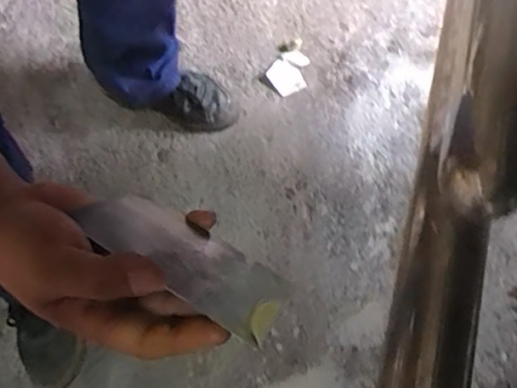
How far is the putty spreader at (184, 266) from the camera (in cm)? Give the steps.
Edges: (76, 208), (269, 331)
Real size ≈ 13.2 cm
Size in the image = √((269 − 76)² + (331 − 208)²) = 229 px
Focal length ≈ 540 px
Distance from the camera = focal length × real size / size in the image = 540 × 13.2 / 229 = 31.1 cm
